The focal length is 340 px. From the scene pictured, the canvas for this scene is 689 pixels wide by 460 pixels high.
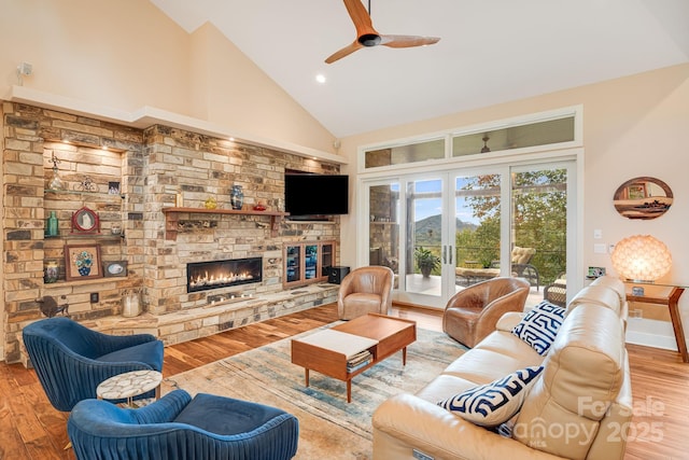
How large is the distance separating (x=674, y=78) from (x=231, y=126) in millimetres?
5532

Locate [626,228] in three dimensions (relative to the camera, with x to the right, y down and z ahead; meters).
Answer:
(3.37, -0.01, 4.08)

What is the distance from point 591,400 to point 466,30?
4158 mm

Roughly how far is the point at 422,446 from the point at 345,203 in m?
5.32

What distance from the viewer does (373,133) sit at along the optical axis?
641cm

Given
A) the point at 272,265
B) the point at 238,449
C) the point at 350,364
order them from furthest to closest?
the point at 272,265
the point at 350,364
the point at 238,449

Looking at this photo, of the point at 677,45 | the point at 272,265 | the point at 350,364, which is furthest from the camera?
the point at 272,265

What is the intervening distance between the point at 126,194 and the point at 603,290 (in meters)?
5.03

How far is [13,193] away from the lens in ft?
11.5

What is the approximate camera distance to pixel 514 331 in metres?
2.96

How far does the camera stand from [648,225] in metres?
3.95

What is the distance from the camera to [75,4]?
3.94 meters

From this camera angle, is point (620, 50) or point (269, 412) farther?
point (620, 50)

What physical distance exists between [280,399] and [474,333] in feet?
7.09

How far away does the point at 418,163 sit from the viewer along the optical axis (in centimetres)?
578

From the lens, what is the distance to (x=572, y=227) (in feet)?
14.7

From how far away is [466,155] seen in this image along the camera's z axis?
531 cm

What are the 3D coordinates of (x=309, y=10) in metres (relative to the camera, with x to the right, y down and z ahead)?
(-0.44, -2.74, 4.25)

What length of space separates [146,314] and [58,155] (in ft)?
6.93

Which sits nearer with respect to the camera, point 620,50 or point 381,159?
point 620,50

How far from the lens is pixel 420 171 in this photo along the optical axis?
19.1 ft

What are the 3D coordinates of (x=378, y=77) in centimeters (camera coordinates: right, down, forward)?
(51, -228, 508)

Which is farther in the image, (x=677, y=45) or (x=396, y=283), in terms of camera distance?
(x=396, y=283)
